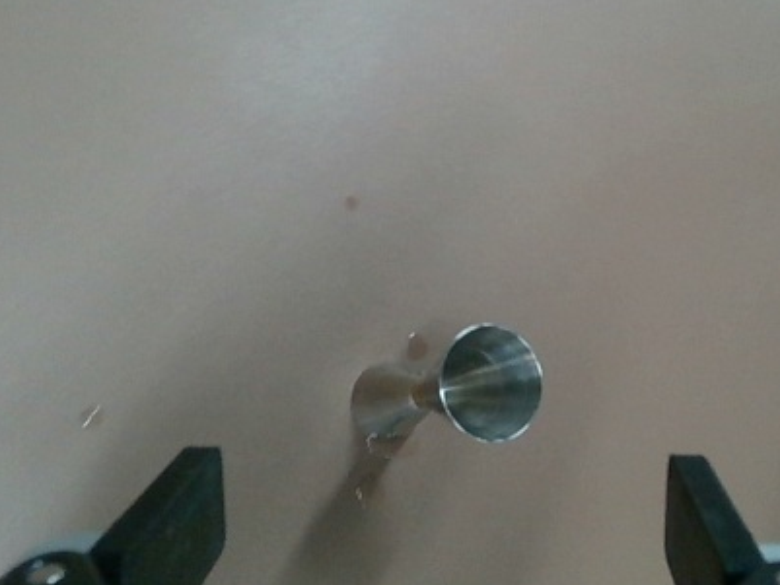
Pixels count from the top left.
Prompt: I need to know whether the small silver jigger at 489,378 is less than 99 millimeters from the hand's fingertips.
Response: no

